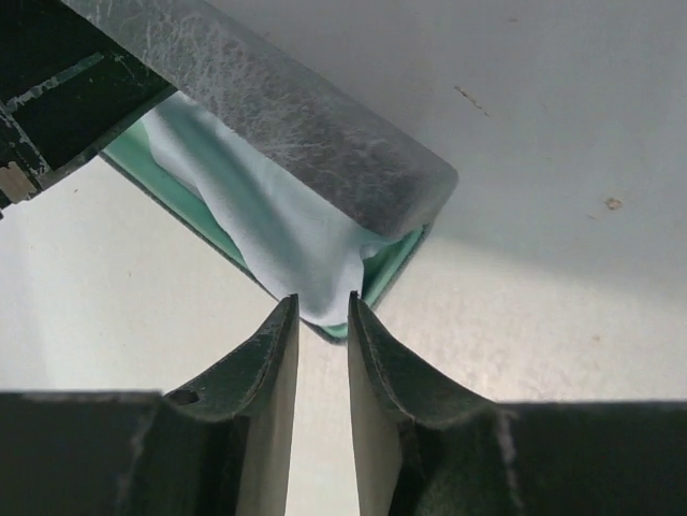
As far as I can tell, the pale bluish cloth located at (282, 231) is 7.9 in from the camera.
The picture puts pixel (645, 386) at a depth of 6.4 in.
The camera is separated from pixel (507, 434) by 1.3 in.
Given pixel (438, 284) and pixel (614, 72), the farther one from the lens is pixel (438, 284).
